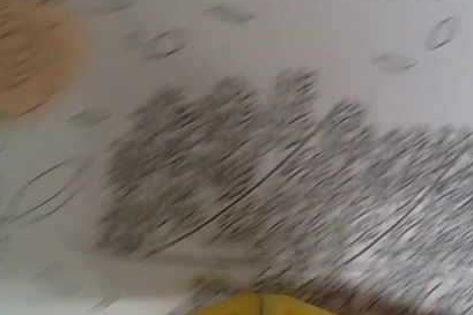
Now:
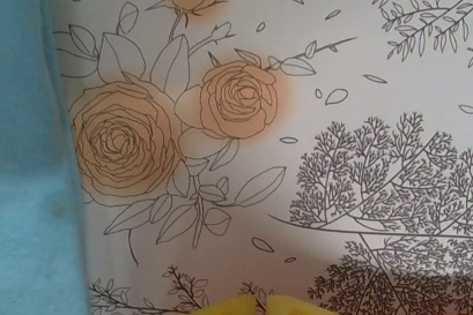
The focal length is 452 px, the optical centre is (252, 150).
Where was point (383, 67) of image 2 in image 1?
out of view
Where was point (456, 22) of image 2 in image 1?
out of view
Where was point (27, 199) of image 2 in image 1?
out of view
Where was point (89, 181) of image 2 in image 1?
out of view
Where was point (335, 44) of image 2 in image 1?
out of view
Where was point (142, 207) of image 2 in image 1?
out of view
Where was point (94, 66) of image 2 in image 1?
out of view
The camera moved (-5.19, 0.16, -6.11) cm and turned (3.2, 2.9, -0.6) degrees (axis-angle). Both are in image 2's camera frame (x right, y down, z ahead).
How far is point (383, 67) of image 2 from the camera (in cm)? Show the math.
In image 1: out of view, so can't triangulate
Depth ≈ 15.7 cm
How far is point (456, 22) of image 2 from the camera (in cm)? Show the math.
In image 1: out of view, so can't triangulate
Depth ≈ 15.9 cm
